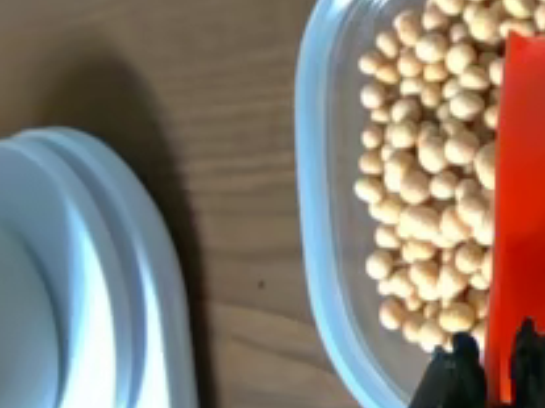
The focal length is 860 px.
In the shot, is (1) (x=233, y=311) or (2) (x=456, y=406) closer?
(2) (x=456, y=406)

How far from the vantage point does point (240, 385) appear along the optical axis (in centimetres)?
34.6

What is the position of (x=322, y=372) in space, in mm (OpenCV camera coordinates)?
(19, 59, 313)

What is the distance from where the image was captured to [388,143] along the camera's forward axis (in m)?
0.197

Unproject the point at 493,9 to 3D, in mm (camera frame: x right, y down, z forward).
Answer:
(48, -42, 179)

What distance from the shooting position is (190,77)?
0.346 m

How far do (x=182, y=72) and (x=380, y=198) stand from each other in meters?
0.169

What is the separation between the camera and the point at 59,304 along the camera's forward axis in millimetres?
356

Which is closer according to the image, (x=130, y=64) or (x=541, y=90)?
(x=541, y=90)

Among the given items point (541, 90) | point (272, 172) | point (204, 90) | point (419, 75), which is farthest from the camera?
point (204, 90)

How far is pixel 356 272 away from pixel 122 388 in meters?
0.165

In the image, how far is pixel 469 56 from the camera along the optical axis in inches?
7.24

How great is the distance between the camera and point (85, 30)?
39.5 cm

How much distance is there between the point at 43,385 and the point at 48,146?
0.093 m

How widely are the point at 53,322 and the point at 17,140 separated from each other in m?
0.078

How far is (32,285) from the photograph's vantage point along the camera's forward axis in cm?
35.3

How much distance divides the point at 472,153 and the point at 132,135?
0.712ft

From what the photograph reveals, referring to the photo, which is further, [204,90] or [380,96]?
[204,90]

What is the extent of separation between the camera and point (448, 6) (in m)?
0.184

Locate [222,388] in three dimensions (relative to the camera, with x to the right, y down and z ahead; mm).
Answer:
(-17, 71, 354)

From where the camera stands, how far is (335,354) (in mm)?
202

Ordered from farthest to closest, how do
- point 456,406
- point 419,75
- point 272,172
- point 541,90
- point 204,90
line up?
point 204,90 → point 272,172 → point 419,75 → point 541,90 → point 456,406
